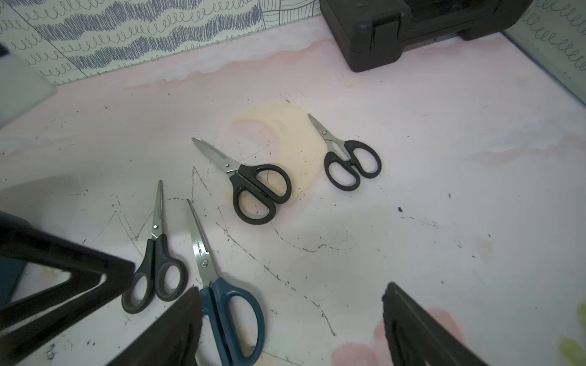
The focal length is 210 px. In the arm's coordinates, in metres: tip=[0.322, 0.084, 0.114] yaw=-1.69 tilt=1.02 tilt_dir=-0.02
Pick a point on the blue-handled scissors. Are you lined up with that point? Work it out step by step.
Blue-handled scissors: pixel (216, 292)
Going straight down, the gripper lands at: (309, 304)
Offset right in the picture ≈ -0.084 m
Offset up in the picture ≈ 0.009 m
Picture right, in the arm's axes = (cos(yaw), sin(yaw)) = (cos(-1.69), sin(-1.69)) = (-0.119, -0.993)
Picture up, in the arm's axes = (-sin(yaw), cos(yaw)) = (0.993, -0.119)
Move = offset right * picture right + offset up * picture up = -0.084 * (-0.119, -0.993) + 0.009 * (0.993, -0.119) = (0.019, 0.082) m
Goal = tip + move = (0.322, 0.084) + (0.019, 0.082) = (0.341, 0.166) m
Distance to move = sqrt(0.019^2 + 0.082^2) = 0.084 m
Lined up (within 0.02 m)? 0.084 >= 0.02, so no
